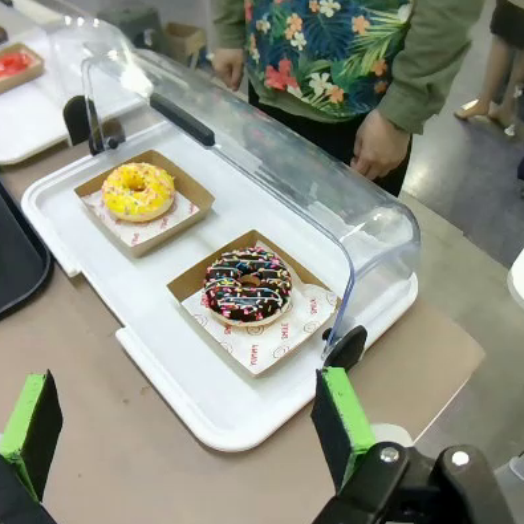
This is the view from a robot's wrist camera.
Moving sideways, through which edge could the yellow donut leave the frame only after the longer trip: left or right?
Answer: right
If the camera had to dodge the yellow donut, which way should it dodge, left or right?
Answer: right
